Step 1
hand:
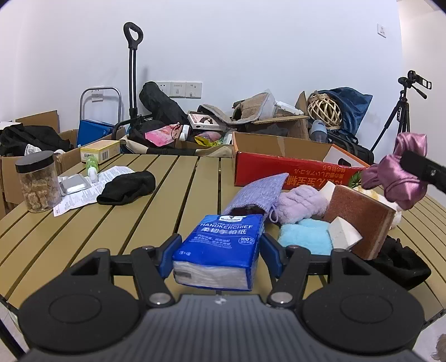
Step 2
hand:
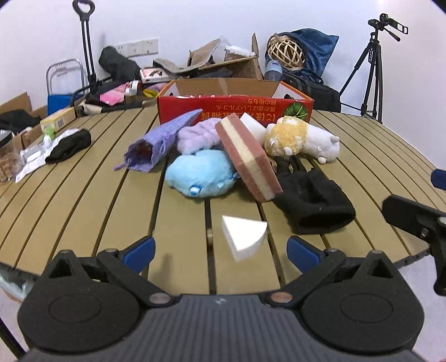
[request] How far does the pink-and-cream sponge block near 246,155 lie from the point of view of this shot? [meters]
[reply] 0.201
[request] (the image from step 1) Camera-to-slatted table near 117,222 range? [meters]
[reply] 0.281
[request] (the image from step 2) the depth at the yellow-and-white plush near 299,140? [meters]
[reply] 0.305
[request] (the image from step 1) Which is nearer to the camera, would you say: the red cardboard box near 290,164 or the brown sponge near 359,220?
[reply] brown sponge
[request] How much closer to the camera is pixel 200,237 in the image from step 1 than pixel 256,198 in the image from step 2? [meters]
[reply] 0.106
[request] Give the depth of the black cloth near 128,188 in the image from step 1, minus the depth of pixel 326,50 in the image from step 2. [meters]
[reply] -0.446
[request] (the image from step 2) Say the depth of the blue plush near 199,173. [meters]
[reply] 0.232
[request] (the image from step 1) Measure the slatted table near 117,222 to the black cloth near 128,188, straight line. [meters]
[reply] 0.082
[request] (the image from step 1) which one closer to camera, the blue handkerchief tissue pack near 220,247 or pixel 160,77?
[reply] blue handkerchief tissue pack near 220,247
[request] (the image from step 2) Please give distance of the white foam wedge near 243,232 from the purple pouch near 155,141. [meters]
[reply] 0.164
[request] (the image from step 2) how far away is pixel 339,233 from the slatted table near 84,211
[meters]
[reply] 0.312
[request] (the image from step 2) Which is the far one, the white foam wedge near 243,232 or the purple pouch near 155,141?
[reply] purple pouch
